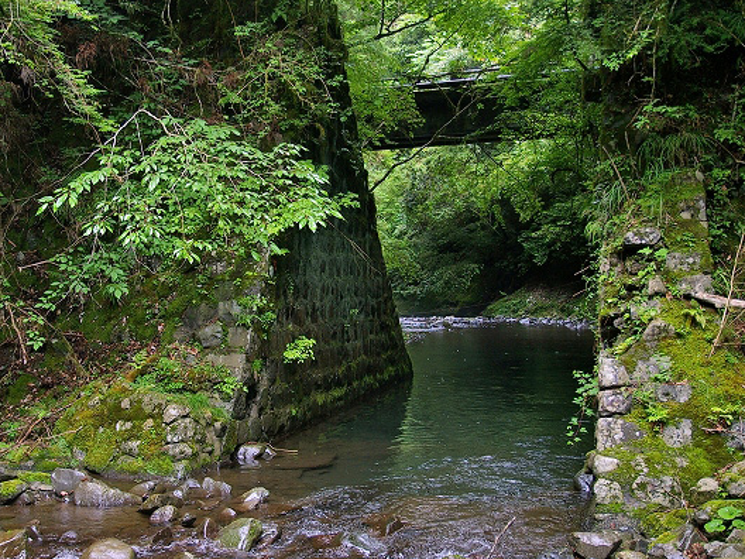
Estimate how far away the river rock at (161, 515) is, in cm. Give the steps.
Edges: (150, 514), (176, 514)
Physical size ≈ 19.0 cm
Size in the image = 176 - 150 = 26 px
Focal length ≈ 670 px
Distance = focal length * physical size / size in the image = 670 * 19.0 / 26 = 489.6 cm
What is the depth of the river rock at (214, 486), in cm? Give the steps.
Edges: (201, 484), (231, 490)
Physical size ≈ 25.6 cm
Size in the image = sqrt((231 - 201)^2 + (490 - 484)^2) = 31 px
Distance = focal length * physical size / size in the image = 670 * 25.6 / 31 = 553.3 cm
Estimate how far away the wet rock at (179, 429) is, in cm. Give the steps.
Edges: (166, 430), (195, 430)
Physical size ≈ 26.9 cm
Size in the image = 195 - 166 = 29 px
Distance = focal length * physical size / size in the image = 670 * 26.9 / 29 = 621.5 cm
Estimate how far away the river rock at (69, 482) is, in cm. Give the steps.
Edges: (50, 477), (89, 477)
Physical size ≈ 31.5 cm
Size in the image = 89 - 50 = 39 px
Distance = focal length * physical size / size in the image = 670 * 31.5 / 39 = 541.2 cm
